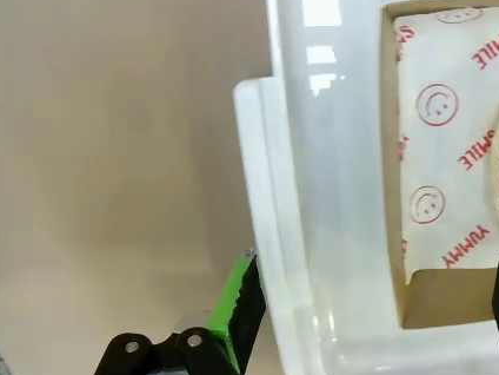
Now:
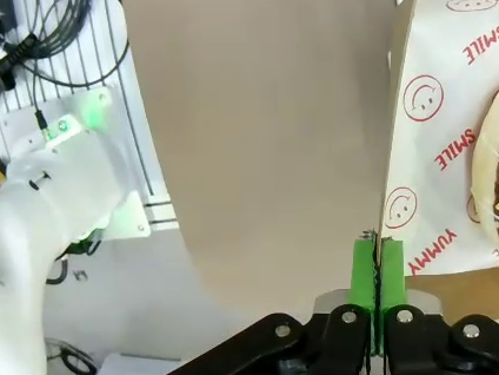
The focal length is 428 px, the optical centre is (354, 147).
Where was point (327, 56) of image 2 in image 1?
[138, 88]
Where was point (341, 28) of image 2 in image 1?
[164, 30]
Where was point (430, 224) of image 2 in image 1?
moved
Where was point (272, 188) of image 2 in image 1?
[82, 312]
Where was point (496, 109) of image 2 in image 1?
moved
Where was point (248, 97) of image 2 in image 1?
[27, 158]
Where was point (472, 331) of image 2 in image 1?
on the gripper
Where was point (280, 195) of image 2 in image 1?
[95, 325]
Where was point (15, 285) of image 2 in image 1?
out of view
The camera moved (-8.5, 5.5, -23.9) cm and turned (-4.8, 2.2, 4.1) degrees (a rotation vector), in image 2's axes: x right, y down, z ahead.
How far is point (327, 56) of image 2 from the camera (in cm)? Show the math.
Match in image 1: (138, 88)
Lens distortion: too large to triangulate
Depth by eye ≈ 41.6 cm
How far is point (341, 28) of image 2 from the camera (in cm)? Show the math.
Match in image 1: (164, 30)
Lens distortion: too large to triangulate
Depth by eye ≈ 40.8 cm
